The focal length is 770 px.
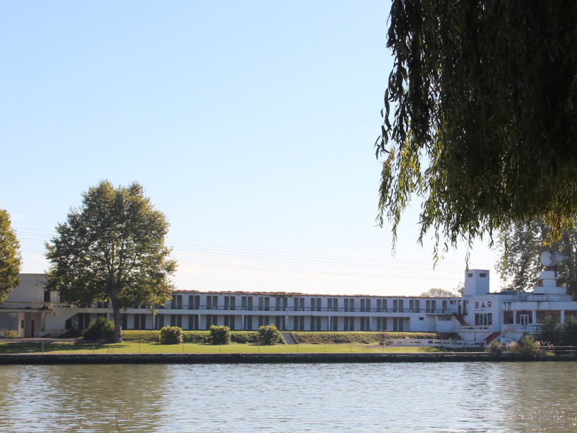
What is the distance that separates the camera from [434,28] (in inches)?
348

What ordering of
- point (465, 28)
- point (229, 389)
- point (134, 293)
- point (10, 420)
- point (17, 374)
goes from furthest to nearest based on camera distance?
1. point (134, 293)
2. point (17, 374)
3. point (229, 389)
4. point (10, 420)
5. point (465, 28)

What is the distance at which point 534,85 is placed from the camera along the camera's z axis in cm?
834

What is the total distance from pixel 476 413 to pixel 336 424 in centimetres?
575

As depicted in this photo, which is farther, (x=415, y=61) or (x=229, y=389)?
(x=229, y=389)

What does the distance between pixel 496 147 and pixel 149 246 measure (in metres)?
58.4

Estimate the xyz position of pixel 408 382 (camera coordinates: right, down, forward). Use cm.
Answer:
(628, 869, 3973)

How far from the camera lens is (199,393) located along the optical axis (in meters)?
33.1

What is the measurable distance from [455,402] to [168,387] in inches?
534

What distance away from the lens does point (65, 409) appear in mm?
26928

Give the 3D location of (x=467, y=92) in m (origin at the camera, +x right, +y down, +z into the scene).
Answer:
(2.08, -1.44, 8.86)

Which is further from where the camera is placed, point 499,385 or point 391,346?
point 391,346

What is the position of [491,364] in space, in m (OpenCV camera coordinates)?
(14.71, 10.74, 54.70)

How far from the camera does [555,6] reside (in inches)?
334

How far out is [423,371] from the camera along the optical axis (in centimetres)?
4786

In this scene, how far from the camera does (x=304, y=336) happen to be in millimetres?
77324

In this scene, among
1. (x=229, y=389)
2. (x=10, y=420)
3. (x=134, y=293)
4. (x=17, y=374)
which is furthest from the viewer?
(x=134, y=293)

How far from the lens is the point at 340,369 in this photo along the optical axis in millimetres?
48839

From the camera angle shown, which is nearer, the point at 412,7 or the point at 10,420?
the point at 412,7

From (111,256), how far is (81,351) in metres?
11.7

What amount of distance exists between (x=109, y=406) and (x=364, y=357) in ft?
105

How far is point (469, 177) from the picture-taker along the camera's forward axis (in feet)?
30.8

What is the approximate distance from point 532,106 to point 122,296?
5882 centimetres
